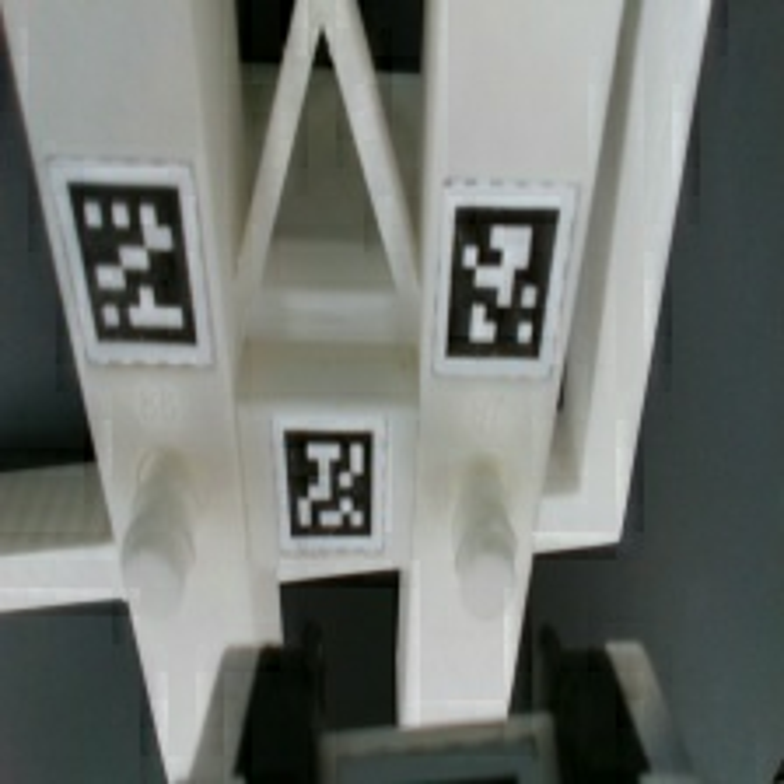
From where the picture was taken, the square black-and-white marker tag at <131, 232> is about 105 millimeters away.
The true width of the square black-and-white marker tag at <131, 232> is 25 millimeters.
